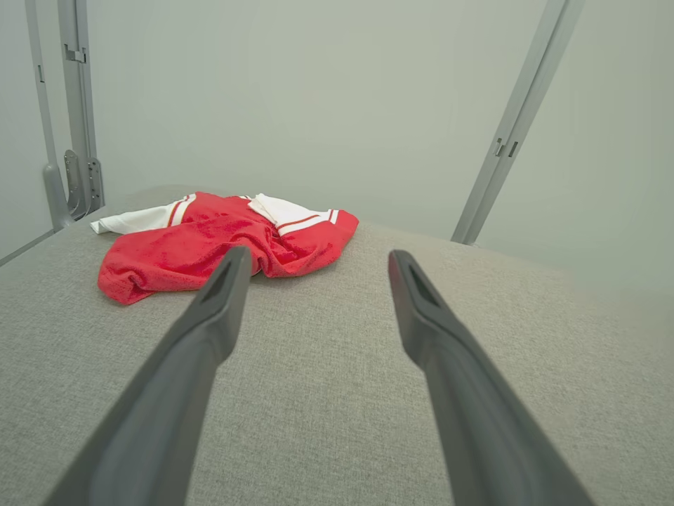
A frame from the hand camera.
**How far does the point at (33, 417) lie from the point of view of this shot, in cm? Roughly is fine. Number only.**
19

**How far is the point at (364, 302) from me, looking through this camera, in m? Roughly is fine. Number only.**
0.34

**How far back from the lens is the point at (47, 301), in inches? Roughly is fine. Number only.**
10

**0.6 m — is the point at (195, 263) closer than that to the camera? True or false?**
true

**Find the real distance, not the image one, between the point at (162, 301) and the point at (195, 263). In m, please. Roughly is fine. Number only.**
0.04

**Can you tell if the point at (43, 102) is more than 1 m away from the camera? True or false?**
false

